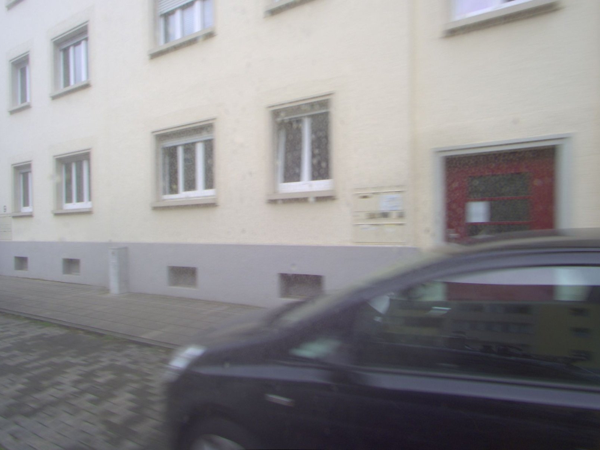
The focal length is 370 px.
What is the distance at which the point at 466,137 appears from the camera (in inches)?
198

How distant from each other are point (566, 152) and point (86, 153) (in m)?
9.96

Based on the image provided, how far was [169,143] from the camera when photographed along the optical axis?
7714mm

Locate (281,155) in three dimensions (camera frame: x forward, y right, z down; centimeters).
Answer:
(652, -33, -118)

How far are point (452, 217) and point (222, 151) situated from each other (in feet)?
13.3

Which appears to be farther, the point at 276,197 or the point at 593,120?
the point at 276,197

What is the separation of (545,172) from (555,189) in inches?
9.4

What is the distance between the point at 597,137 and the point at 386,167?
7.77 ft

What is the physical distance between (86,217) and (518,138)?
9327mm

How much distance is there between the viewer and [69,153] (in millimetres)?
9562

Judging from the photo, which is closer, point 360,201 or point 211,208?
point 360,201

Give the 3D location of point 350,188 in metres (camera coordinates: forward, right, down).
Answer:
(5.63, 0.76, -0.53)

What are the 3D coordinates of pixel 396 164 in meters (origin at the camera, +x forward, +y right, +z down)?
(5.32, 1.37, -0.82)

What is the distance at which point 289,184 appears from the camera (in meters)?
7.82

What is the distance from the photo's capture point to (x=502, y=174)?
498cm

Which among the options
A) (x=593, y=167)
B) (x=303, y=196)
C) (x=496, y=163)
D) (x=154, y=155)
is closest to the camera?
(x=593, y=167)

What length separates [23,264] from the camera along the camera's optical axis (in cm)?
1099

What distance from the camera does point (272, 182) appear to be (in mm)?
6316

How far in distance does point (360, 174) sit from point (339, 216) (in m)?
0.68

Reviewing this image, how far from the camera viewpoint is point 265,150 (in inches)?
251

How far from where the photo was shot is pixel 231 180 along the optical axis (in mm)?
6708

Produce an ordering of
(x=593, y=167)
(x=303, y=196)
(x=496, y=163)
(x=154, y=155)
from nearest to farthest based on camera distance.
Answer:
1. (x=593, y=167)
2. (x=496, y=163)
3. (x=303, y=196)
4. (x=154, y=155)

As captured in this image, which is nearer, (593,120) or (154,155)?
(593,120)
